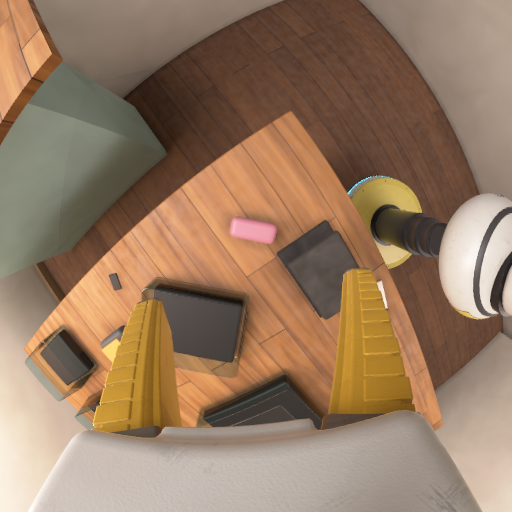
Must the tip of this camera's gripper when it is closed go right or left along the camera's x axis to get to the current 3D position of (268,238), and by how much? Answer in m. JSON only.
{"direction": "right", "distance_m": 0.031}

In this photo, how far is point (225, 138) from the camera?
122.9cm

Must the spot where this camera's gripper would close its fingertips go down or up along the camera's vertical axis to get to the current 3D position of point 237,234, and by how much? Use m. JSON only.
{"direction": "up", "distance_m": 0.082}

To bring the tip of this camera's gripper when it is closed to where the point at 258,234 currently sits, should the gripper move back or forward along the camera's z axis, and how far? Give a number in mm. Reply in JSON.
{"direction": "forward", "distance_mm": 415}

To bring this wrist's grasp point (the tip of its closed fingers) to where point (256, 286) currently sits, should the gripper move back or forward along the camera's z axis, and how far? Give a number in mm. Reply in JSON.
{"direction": "forward", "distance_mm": 476}

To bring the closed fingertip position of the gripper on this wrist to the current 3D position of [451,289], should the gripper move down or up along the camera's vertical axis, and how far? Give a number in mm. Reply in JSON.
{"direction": "down", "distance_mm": 49}

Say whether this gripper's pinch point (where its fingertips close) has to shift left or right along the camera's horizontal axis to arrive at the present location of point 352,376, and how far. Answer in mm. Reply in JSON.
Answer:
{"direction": "right", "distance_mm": 31}

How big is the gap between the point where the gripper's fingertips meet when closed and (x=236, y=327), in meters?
0.48

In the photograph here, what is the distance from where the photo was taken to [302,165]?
56.7 cm

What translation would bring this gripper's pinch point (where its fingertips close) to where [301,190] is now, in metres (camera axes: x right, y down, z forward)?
(0.111, -0.189, 0.417)

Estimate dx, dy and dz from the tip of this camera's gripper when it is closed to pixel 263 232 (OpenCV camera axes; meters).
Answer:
(0.019, -0.086, 0.414)

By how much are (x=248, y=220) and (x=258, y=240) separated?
0.172ft

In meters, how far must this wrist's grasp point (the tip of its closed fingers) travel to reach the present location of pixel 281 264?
0.47

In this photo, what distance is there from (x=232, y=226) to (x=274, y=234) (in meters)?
0.10

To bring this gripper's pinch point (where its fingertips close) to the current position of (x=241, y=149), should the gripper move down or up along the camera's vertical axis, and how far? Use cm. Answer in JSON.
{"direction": "up", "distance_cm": 28.4}

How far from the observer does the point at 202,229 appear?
1.987 feet

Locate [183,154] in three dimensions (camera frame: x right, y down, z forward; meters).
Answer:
(-0.392, -0.549, 1.248)

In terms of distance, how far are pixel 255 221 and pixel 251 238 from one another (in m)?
0.04

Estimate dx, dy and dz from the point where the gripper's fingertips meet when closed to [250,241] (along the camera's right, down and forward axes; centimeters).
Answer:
(-1.2, -6.7, 44.7)

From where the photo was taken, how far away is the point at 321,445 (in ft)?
0.12
